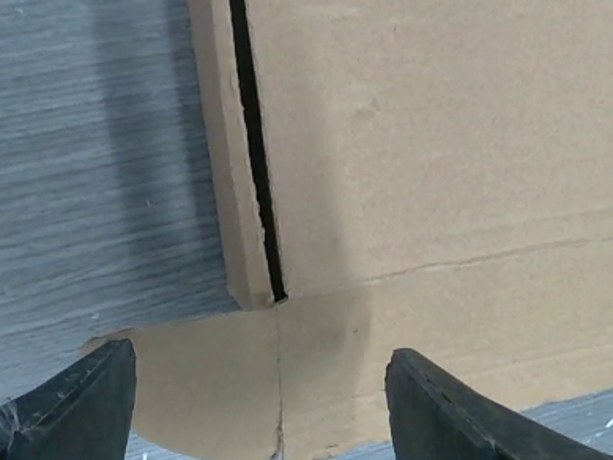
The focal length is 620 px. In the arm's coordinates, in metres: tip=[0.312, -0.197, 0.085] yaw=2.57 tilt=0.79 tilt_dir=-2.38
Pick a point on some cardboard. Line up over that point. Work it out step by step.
Cardboard: at (512, 96)
Going straight down, the gripper lands at: (243, 340)
Error right in the image: about 0.073 m
Error up in the image: about 0.065 m
Image right, in the arm's axes = (cos(yaw), sin(yaw)) = (cos(2.57), sin(2.57)) = (-0.841, 0.541)
Image up, in the arm's axes = (-sin(yaw), cos(yaw)) = (-0.541, -0.841)
Move = error right * image right + error up * image up = 0.073 * (-0.841, 0.541) + 0.065 * (-0.541, -0.841) = (-0.097, -0.015) m
Goal = tip + move = (0.312, -0.197) + (-0.097, -0.015) = (0.215, -0.212) m
Length of the move = sqrt((-0.097)^2 + (-0.015)^2) = 0.098 m
Lined up before moving (within 0.02 m)? 0.098 >= 0.02, so no
